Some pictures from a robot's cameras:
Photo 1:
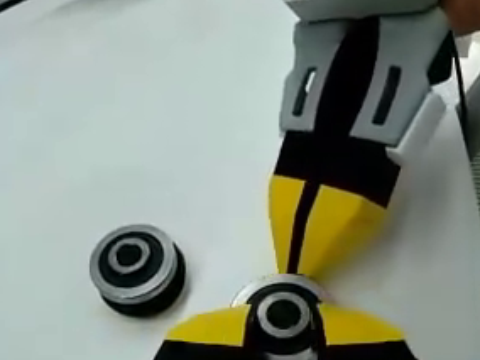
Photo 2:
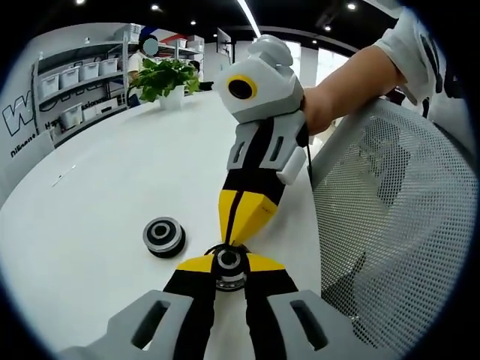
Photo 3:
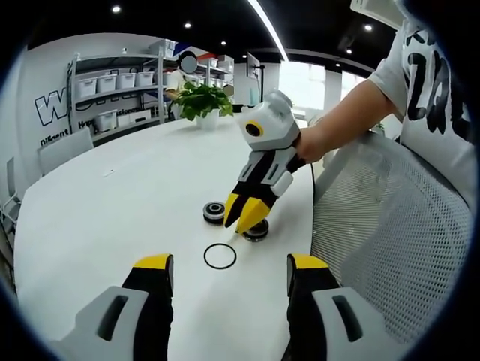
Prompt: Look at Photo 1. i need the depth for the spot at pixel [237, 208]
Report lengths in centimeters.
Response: 19.7cm

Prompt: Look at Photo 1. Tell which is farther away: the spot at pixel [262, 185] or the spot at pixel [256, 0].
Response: The spot at pixel [256, 0]

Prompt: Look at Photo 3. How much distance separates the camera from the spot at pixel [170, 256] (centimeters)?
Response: 9.7cm

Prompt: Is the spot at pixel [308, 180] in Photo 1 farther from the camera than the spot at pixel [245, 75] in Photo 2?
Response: Yes

